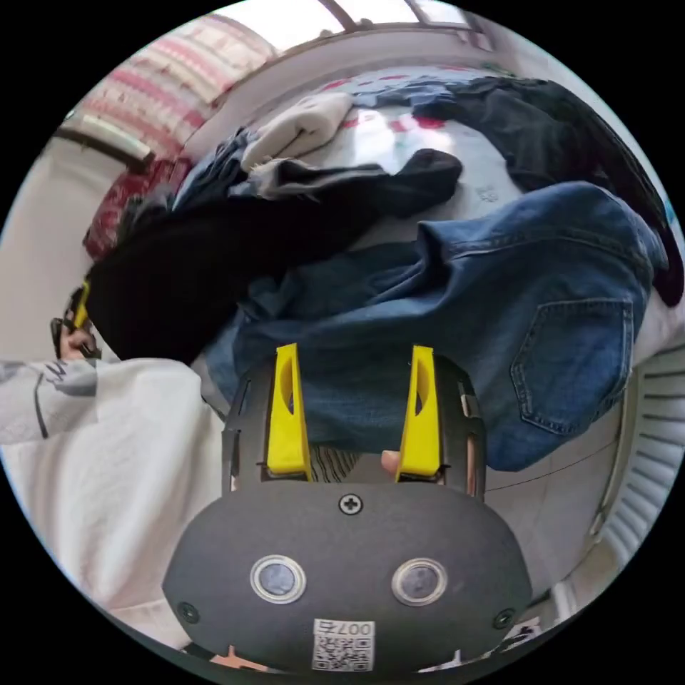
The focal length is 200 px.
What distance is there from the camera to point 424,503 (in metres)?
0.043

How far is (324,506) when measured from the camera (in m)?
0.044

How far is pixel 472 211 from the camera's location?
0.206m

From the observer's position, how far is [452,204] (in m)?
0.221

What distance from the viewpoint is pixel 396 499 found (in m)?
0.045

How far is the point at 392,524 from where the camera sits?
0.039 metres

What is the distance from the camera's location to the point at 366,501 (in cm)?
4.5

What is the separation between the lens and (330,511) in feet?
0.141

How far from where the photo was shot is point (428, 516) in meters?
0.039
